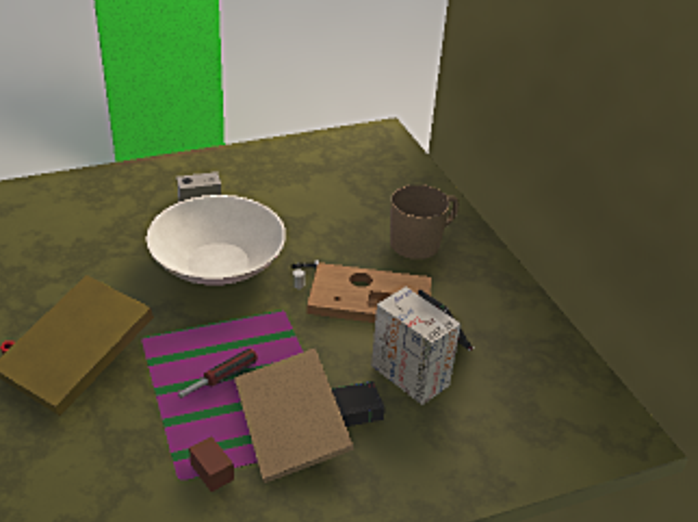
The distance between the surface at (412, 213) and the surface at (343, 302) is 0.241 m.
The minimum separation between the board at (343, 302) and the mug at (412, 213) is 0.060 m.
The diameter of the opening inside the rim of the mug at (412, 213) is 0.088 m.
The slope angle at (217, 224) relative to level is 38°.
